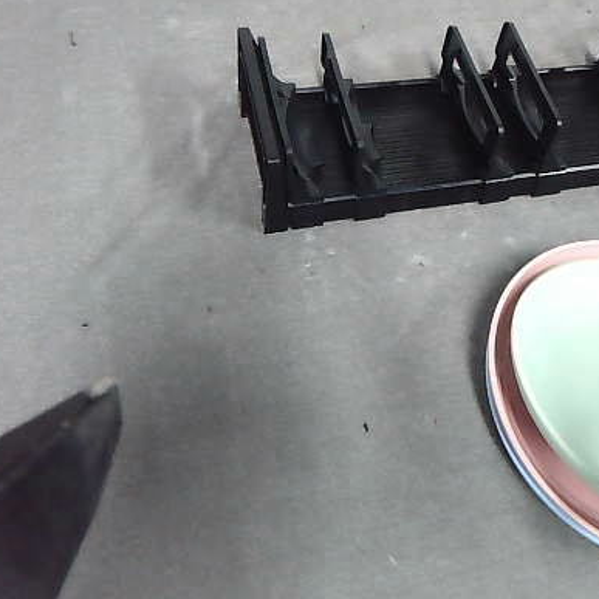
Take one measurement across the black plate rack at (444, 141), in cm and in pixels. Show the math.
Real size ~ 13.4 cm
Edge pixels: (509, 22), (532, 194)
Size in pixels = sqrt((532 - 509)**2 + (194 - 22)**2) = 174 px
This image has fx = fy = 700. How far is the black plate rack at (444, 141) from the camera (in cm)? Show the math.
Depth = focal length * real size / size in pixels = 700 * 13.4 / 174 = 53.9 cm
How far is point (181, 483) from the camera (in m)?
0.388
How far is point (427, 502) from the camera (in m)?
0.404
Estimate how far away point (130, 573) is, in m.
0.361
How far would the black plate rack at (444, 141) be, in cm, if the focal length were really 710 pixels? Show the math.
Depth = focal length * real size / size in pixels = 710 * 13.4 / 174 = 54.7 cm
